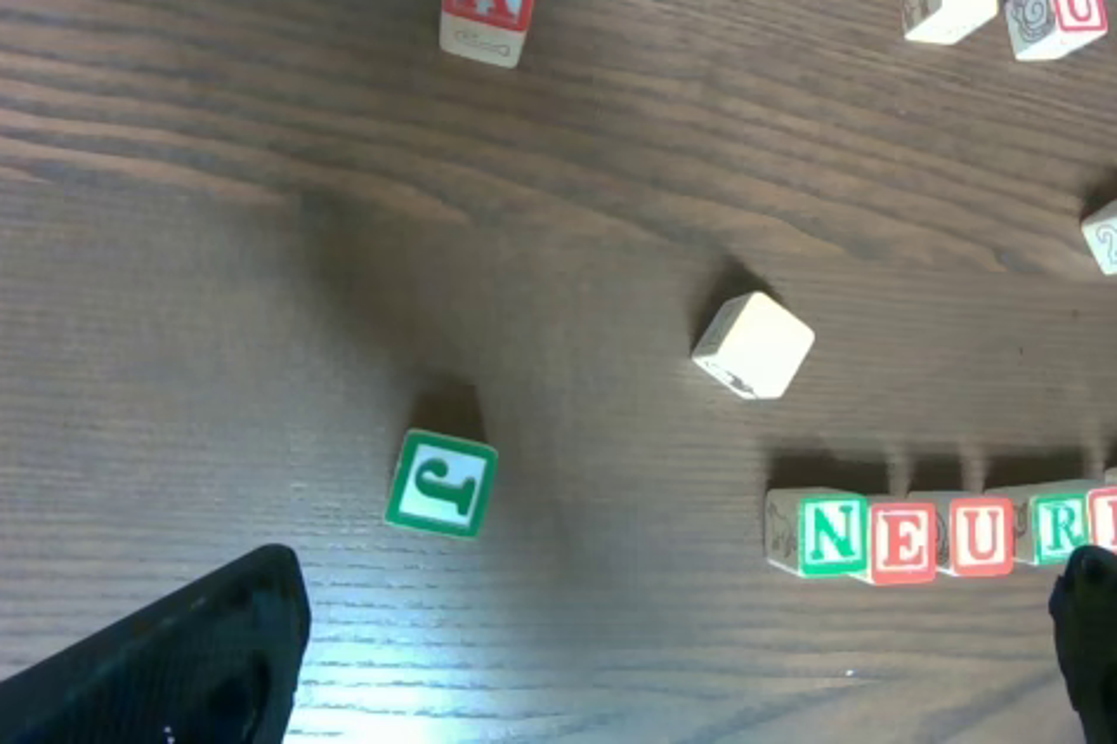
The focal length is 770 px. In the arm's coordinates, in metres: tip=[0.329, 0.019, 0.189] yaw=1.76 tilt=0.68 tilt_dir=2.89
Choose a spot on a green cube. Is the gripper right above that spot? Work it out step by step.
Green cube: at (445, 473)
Where the gripper would land: (493, 486)
Gap right in the picture: about -0.018 m
Gap up in the picture: about 0.007 m
Picture right, in the arm's axes = (cos(yaw), sin(yaw)) = (cos(1.76), sin(1.76)) = (-0.188, 0.982)
Picture up, in the arm's axes = (-sin(yaw), cos(yaw)) = (-0.982, -0.188)
Move = gap right * picture right + gap up * picture up = -0.018 * (-0.188, 0.982) + 0.007 * (-0.982, -0.188) = (-0.003, -0.019) m
Target = tip + move = (0.329, 0.019) + (-0.003, -0.019) = (0.326, 0.000) m
Distance to move = sqrt((-0.003)^2 + (-0.019)^2) = 0.019 m
Lined up (within 0.02 m)? 0.019 < 0.02, so yes
